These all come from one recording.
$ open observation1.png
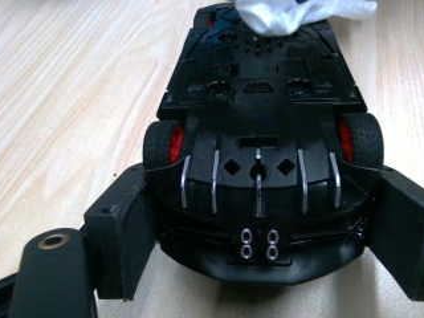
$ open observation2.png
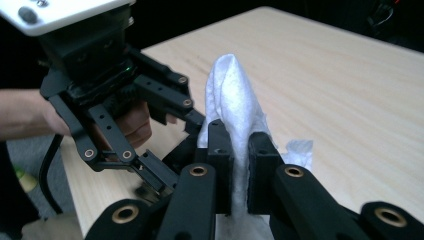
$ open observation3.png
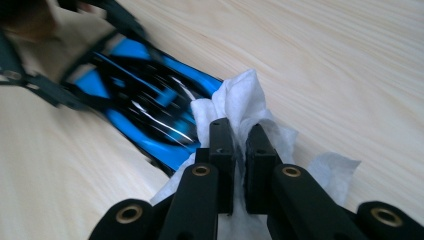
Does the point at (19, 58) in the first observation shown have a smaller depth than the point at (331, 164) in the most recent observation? no
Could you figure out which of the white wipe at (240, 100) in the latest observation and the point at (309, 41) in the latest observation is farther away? point at (309, 41) in the latest observation
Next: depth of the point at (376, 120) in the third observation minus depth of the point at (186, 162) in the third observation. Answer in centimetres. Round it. 3
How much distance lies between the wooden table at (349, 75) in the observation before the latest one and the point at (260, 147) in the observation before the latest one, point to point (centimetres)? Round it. 37
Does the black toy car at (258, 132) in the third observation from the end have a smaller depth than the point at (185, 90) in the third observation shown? yes
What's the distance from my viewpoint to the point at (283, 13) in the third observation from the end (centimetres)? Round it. 10
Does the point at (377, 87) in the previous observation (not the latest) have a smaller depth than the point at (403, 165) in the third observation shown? no
